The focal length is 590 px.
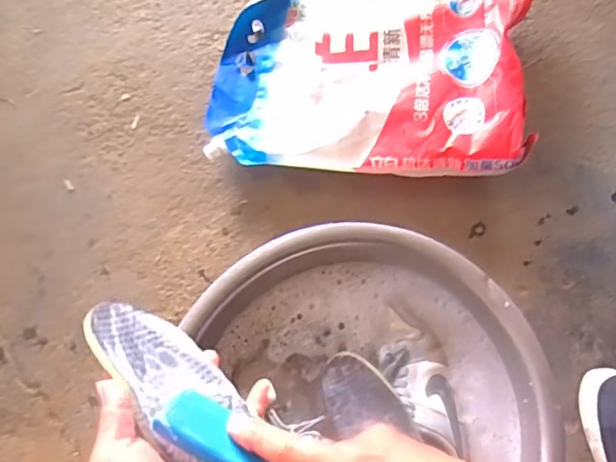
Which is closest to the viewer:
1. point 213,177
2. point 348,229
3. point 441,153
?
point 348,229

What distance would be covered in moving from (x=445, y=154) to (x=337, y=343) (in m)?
0.29

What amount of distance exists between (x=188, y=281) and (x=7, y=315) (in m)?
0.24

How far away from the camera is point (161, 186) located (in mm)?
887

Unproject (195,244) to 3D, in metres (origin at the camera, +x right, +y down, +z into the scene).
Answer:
(-0.157, 0.018, 0.859)

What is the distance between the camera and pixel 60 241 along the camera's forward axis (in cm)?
86.5

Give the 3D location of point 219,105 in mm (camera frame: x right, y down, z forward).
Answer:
(-130, -189, 886)

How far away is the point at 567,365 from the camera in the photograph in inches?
29.18

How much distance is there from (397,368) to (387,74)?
0.43m

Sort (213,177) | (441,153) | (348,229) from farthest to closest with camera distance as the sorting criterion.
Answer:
(213,177) > (441,153) > (348,229)

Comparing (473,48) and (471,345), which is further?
(473,48)

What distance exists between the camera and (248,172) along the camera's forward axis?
87.8cm

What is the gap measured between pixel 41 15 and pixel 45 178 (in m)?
0.31

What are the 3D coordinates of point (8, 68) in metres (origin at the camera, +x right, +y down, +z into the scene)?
(-0.481, -0.264, 0.990)

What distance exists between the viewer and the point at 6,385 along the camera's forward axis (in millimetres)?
808

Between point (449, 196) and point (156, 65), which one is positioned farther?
point (156, 65)

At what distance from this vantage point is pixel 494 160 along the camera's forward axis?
76.5 cm

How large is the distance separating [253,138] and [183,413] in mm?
535

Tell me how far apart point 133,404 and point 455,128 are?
1.844 ft

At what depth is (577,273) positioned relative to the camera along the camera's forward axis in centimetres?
78.8

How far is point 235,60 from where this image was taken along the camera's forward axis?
0.92m

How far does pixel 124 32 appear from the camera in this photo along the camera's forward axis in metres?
0.99

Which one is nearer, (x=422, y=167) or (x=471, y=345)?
(x=471, y=345)
